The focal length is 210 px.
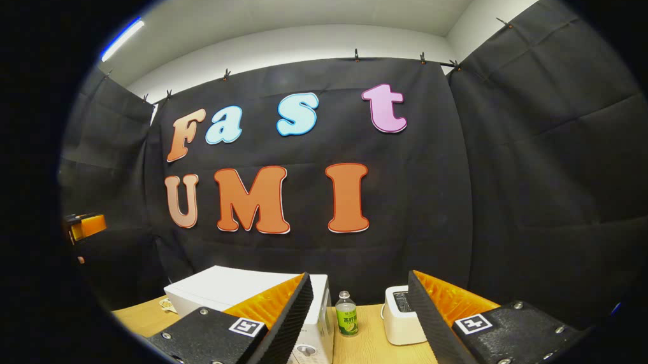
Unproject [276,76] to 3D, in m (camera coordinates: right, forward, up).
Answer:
(-0.272, 0.909, 0.613)

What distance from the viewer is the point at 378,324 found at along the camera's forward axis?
0.513 meters

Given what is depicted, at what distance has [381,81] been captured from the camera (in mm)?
837

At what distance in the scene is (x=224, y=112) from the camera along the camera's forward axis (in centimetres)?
91.1

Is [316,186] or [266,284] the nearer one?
[266,284]

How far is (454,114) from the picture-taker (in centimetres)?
76.8

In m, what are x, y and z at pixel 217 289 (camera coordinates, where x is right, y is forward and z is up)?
(-0.302, 0.421, -0.319)

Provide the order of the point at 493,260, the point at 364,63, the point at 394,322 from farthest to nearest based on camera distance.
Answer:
1. the point at 364,63
2. the point at 493,260
3. the point at 394,322

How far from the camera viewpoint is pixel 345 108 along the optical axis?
0.824 metres

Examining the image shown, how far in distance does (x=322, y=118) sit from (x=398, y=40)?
1109mm

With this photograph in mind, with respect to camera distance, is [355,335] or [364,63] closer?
[355,335]

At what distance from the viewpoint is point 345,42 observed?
1.045m

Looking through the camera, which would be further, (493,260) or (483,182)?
(483,182)

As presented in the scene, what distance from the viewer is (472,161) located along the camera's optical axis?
29.52 inches

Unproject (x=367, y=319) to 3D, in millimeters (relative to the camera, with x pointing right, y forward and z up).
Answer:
(131, 563, -561)

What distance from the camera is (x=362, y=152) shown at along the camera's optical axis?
79.9 centimetres

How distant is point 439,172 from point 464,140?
0.259m

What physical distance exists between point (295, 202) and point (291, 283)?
2.175ft

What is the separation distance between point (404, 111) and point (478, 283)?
96.9cm

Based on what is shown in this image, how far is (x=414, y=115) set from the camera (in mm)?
803

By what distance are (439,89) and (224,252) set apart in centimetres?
137.4

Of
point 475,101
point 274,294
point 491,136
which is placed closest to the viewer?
point 274,294

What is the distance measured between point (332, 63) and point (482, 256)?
4.171 ft
